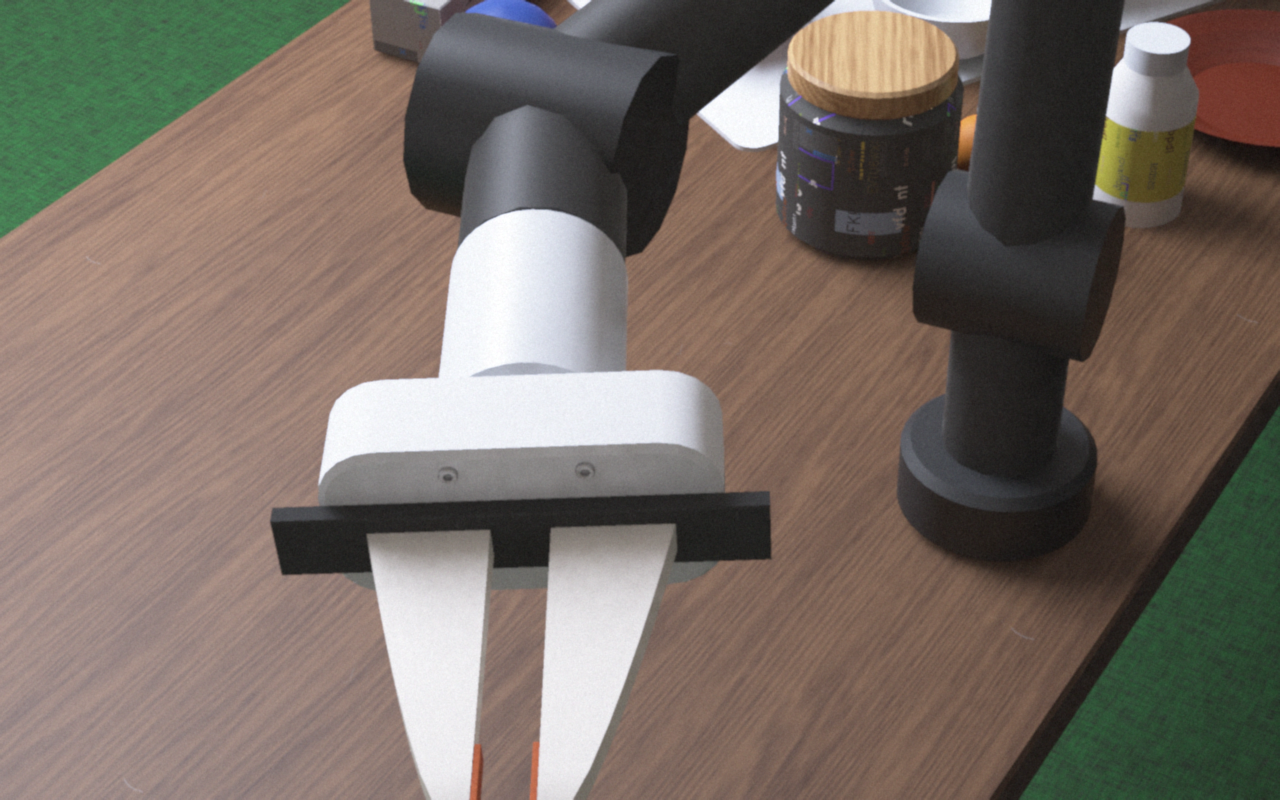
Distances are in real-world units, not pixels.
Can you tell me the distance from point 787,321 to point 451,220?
0.187 m

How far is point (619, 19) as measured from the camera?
0.709 m

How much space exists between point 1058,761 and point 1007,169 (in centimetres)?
112.4

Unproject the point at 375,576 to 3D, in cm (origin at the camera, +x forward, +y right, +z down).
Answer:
(57.2, -6.5, 4.3)

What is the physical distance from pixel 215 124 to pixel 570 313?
2.227ft

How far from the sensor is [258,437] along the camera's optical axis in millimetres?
1042

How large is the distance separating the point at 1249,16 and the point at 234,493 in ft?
2.097

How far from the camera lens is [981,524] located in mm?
958

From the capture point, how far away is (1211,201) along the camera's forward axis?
1.184 metres

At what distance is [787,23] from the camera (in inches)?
28.94

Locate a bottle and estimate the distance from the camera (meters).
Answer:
(1149, 127), 1.129 meters

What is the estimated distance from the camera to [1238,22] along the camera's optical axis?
129.3cm

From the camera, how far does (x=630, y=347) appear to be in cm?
109.2

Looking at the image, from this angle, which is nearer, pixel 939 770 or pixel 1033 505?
pixel 939 770

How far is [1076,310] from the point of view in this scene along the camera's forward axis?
2.920 ft

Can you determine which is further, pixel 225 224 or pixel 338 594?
pixel 225 224

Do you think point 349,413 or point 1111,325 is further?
point 1111,325

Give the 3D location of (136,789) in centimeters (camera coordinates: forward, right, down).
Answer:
(87.9, -19.0, 14.7)
